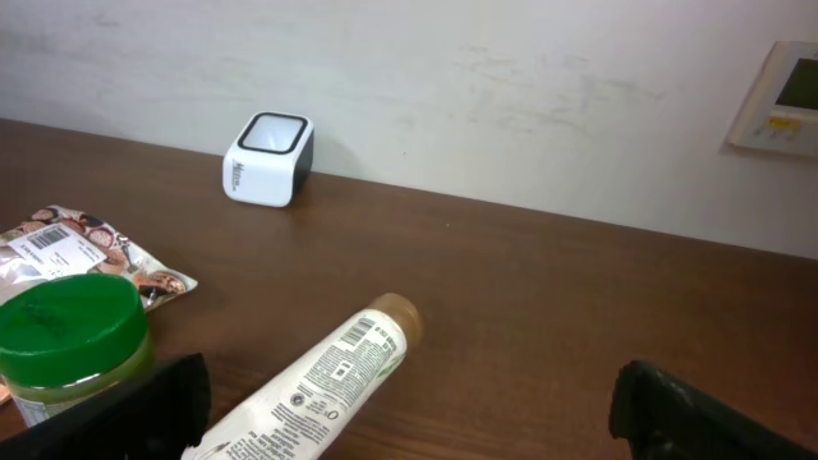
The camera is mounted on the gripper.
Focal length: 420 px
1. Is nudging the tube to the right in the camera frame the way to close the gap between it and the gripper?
yes
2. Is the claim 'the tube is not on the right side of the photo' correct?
yes
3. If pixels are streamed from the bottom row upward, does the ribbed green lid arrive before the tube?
no
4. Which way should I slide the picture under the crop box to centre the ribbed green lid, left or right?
right
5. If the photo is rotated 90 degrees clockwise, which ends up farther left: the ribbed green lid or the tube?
the tube
